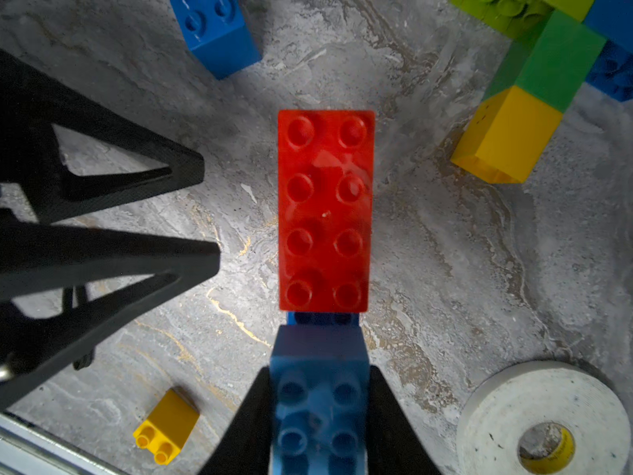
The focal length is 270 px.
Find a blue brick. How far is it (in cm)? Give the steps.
Pixel: (319, 415)
Opposite edges: (273, 393), (368, 394)
Apparent span = √((368 - 273)² + (394 - 393)²) = 95 px
True span ≈ 3.0 cm
Depth = focal length × true span / apparent span = 270 × 3.0 / 95 = 8.5 cm
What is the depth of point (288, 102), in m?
0.18
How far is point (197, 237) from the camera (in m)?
0.19
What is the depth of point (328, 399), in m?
0.08
